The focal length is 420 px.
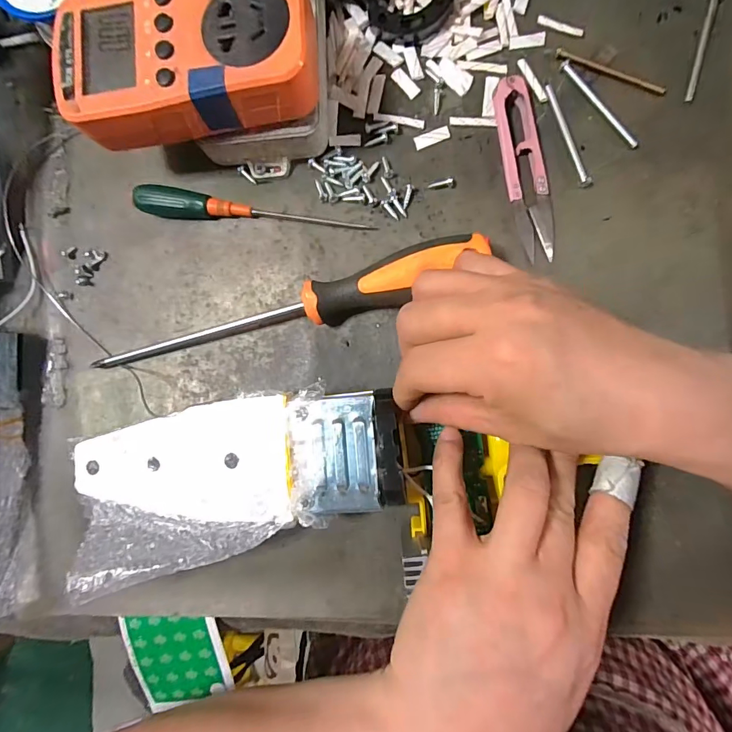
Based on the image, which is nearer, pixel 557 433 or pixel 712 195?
pixel 557 433

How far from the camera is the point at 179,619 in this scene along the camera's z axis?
0.836ft

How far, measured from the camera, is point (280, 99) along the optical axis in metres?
0.20

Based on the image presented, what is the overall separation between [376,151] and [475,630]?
246 mm

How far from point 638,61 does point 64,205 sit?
35.8 centimetres

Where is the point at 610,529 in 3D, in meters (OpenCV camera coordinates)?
(0.104, 0.070, 0.183)

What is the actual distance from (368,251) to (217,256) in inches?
3.71

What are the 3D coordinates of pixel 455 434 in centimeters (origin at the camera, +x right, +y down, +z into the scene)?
(4.4, 3.4, 21.0)

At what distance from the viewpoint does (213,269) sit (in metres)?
0.26

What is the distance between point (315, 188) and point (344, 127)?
0.04m

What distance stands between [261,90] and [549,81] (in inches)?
6.46

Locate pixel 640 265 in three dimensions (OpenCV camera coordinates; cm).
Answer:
(15.1, -5.6, 23.3)

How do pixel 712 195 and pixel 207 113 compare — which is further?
pixel 712 195

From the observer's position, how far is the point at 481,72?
0.799 ft

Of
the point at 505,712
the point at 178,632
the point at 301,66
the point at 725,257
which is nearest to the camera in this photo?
the point at 505,712

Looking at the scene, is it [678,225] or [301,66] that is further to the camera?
[678,225]

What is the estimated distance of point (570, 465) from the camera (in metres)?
0.20

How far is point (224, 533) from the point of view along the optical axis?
8.57 inches

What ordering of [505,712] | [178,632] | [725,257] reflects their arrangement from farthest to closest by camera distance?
[178,632] > [725,257] > [505,712]

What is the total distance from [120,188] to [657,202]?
0.32m

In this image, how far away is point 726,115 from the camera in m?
0.23

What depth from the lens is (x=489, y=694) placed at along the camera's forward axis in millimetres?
152

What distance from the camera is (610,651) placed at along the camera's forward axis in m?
0.29
